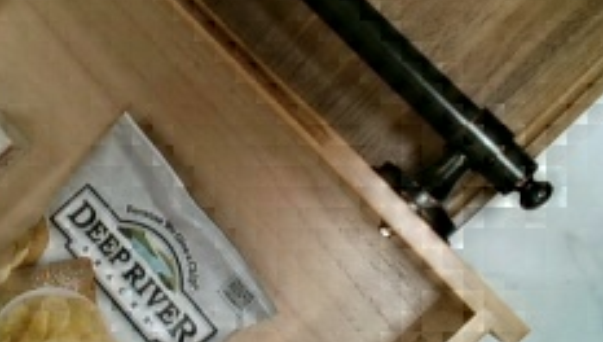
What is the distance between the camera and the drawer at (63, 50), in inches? 17.3 in
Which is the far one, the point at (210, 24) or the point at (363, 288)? the point at (363, 288)
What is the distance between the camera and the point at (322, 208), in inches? 17.0 in
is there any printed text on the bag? yes, there is
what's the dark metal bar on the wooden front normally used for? It's a handle, used for pulling something open or closed.
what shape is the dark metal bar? long and cylindrical
